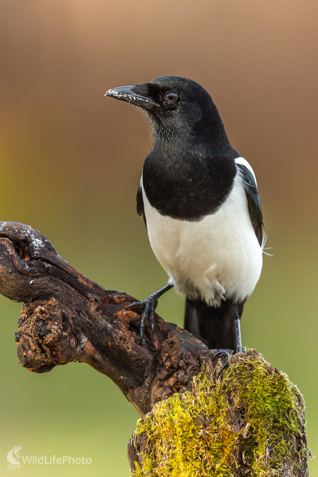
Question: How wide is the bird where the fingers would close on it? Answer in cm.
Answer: 7.7 centimeters

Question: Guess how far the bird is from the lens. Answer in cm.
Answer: 44.3 centimeters

